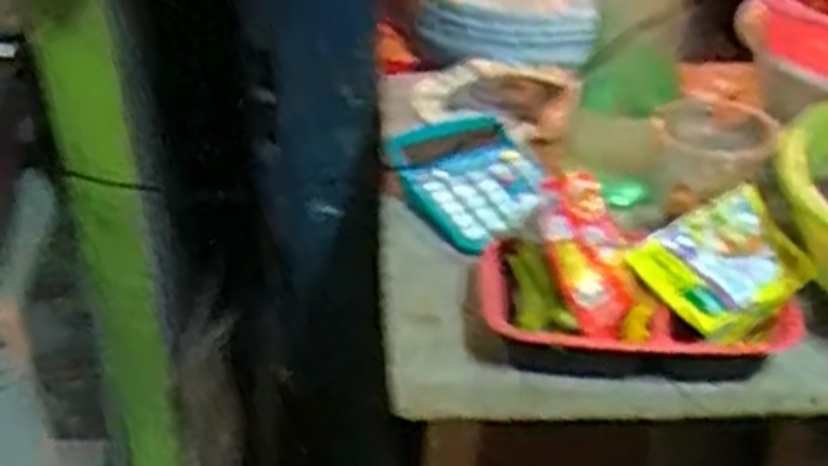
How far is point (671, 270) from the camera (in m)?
0.783
